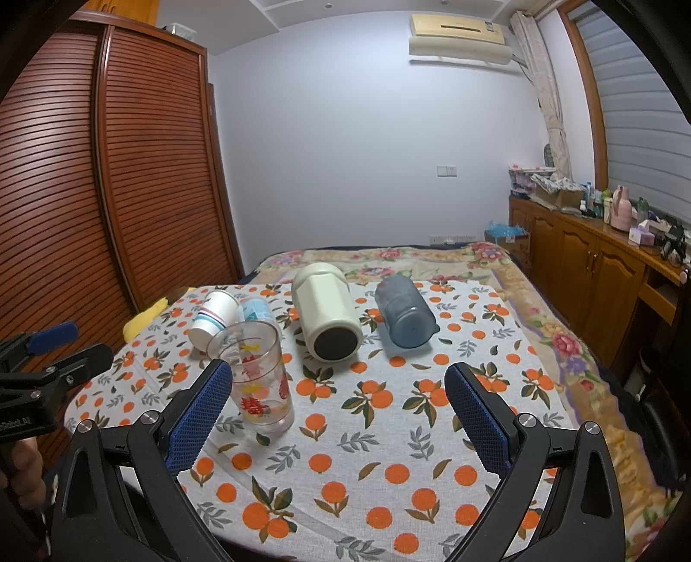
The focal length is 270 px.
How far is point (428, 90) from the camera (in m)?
1.64
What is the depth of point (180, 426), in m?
0.06
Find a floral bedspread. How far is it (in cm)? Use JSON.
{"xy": [432, 259], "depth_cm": 131.4}
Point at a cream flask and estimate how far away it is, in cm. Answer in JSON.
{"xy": [325, 317], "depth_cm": 30.2}
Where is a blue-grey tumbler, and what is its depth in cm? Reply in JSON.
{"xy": [404, 317], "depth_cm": 31.4}
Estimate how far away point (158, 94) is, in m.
0.72
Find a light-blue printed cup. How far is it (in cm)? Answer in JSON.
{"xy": [256, 310], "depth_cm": 35.9}
